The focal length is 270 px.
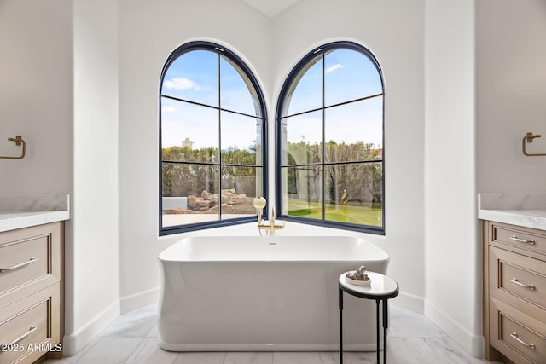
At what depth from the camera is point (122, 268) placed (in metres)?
2.21

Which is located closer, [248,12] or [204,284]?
[204,284]

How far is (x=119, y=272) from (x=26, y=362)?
81cm

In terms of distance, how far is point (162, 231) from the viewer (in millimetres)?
2508

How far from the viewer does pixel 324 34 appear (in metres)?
2.84

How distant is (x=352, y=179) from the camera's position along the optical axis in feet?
9.11

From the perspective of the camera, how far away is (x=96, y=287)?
76.2 inches

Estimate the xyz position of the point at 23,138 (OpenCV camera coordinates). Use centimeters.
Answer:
(-156, -27, 171)

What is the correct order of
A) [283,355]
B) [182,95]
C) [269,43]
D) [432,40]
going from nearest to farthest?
[283,355] → [432,40] → [182,95] → [269,43]

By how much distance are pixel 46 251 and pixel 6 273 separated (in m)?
0.24

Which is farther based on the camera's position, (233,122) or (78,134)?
(233,122)

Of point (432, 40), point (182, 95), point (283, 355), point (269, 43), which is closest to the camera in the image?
point (283, 355)

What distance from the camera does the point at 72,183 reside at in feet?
5.65

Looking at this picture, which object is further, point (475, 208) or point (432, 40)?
point (432, 40)

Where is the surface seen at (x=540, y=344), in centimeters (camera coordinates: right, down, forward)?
(128, 78, 130)

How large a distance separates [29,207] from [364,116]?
2.73 m

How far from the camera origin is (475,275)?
5.51 ft

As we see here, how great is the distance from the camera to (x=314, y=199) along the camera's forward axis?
10.2ft

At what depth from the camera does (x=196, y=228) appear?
9.00ft

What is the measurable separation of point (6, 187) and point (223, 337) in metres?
1.65

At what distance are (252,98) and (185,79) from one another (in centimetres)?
87

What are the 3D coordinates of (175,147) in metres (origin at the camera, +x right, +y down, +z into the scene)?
(-0.95, -0.34, 2.66)

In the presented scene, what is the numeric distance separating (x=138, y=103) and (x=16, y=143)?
0.89m
